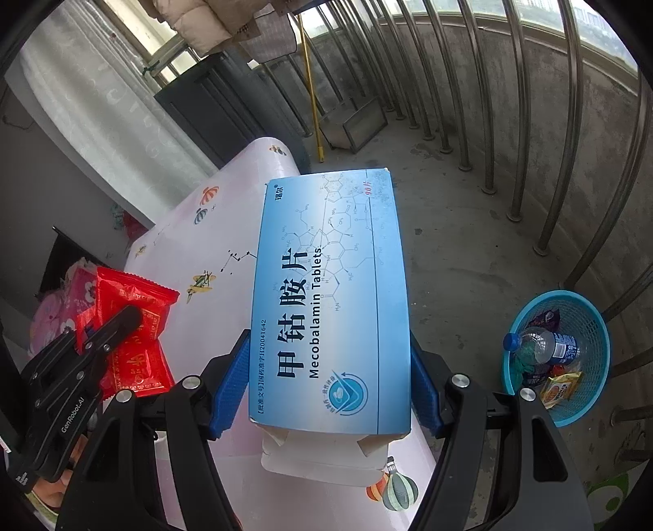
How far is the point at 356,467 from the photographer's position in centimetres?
8.5

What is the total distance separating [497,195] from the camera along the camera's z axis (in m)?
0.70

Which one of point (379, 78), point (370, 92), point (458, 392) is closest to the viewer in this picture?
point (458, 392)

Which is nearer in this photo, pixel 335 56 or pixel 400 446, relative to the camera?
pixel 400 446

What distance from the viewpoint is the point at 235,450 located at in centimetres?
18.9

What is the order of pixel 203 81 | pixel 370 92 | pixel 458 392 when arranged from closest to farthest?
pixel 458 392, pixel 203 81, pixel 370 92

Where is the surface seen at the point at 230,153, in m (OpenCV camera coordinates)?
(-0.403, -0.503, 0.956)

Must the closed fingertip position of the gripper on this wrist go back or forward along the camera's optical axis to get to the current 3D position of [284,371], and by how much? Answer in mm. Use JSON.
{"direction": "back", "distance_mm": 33}

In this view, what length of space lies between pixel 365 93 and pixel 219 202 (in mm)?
1413

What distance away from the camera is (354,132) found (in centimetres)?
110.0

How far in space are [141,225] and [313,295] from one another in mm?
1547

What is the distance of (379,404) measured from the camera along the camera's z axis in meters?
0.08

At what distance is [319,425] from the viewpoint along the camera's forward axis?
0.08m

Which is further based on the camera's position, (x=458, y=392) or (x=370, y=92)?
(x=370, y=92)

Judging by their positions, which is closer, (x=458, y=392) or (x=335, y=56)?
(x=458, y=392)

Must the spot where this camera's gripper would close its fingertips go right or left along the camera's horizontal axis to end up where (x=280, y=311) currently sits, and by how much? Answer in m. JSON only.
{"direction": "left", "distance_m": 0.020}

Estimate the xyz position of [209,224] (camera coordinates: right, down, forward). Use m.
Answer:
(-0.215, -0.085, 0.434)

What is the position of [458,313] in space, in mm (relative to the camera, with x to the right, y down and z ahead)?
(362, 118, 598)

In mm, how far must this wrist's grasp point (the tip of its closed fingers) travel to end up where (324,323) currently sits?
33

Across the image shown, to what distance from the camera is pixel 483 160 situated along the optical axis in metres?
0.79

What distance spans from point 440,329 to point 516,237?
1.262ft

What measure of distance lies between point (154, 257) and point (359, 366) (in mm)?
600

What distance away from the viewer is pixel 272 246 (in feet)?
0.39

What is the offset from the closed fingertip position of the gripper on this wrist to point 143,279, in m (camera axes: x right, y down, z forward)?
(-0.128, -0.030, 0.016)

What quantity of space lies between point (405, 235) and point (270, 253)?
749mm

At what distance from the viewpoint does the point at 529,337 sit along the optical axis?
317 mm

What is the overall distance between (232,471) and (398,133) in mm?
1381
